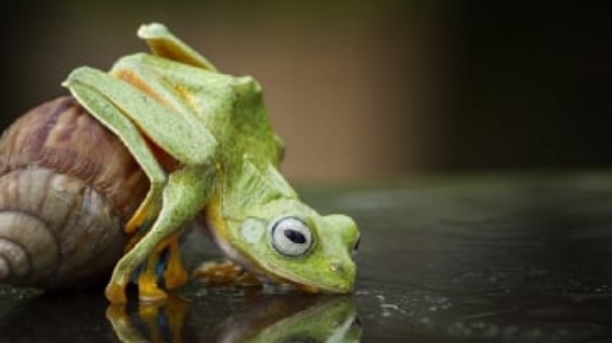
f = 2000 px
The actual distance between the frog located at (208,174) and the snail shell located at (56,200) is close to 2.8 centimeters.
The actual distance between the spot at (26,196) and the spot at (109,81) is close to 2.7 centimeters.
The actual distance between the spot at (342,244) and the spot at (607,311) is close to 4.9 centimeters.
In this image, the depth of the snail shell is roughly 35.4 centimeters.
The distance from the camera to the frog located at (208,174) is 36.1 centimeters.
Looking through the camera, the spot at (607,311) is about 35.0 centimeters away.
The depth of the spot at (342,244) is 36.3 centimeters.
